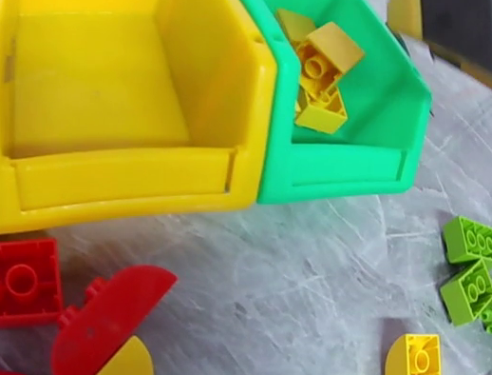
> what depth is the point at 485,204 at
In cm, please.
Somewhere near 34.7 centimeters.
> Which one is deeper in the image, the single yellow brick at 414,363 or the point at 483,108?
My answer is the point at 483,108.
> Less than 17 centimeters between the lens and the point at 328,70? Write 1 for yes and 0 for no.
0
